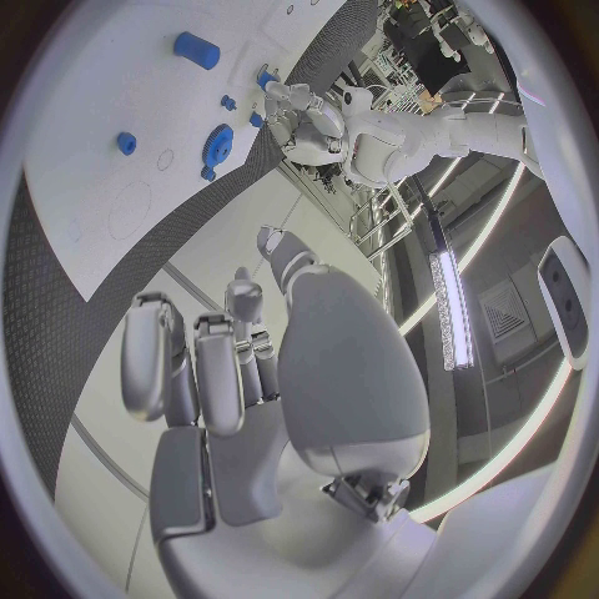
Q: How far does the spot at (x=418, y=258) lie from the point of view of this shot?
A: approximately 2.3 m
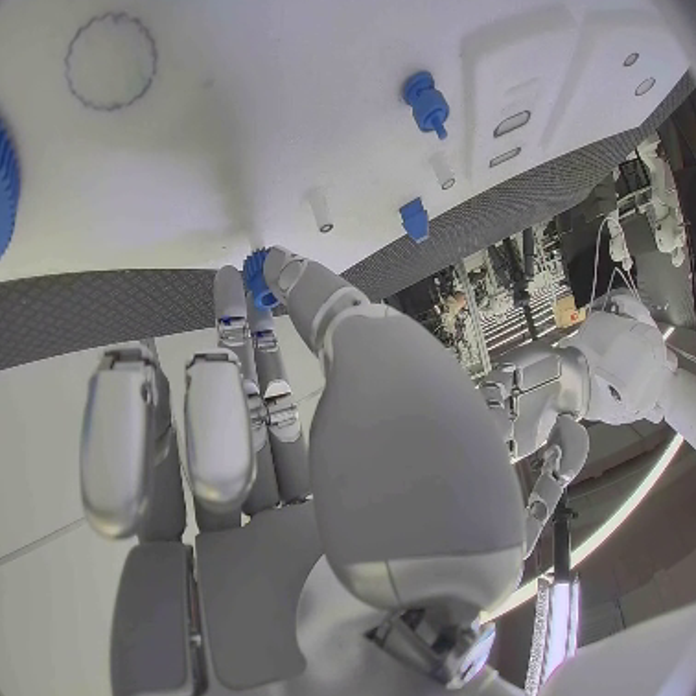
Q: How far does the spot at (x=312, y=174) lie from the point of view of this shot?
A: approximately 0.1 m
